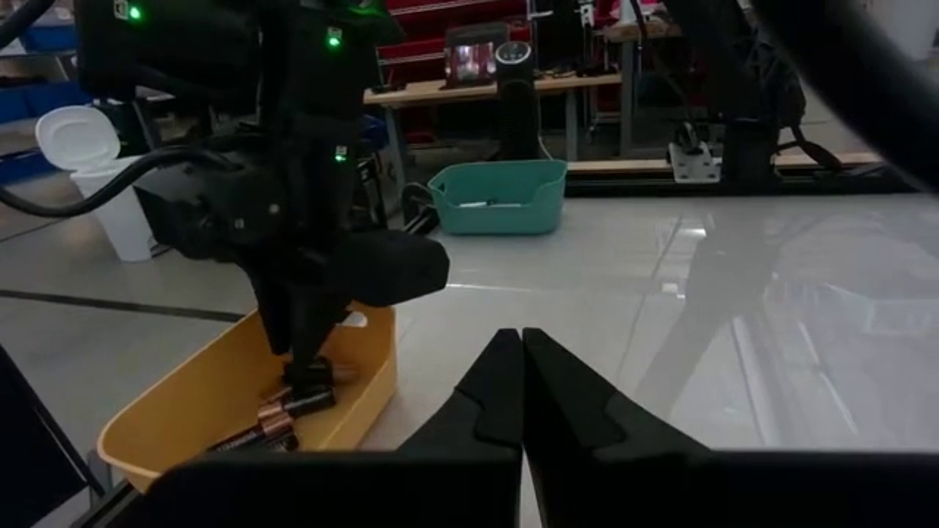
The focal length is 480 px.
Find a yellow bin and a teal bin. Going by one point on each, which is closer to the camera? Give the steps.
Yellow bin: pixel (197, 408), depth ≈ 27.3 cm
Teal bin: pixel (496, 207), depth ≈ 51.8 cm
Comparison: 27.3 < 51.8
Answer: yellow bin
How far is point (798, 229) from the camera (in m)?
0.46
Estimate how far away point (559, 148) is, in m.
3.21
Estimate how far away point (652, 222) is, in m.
0.52
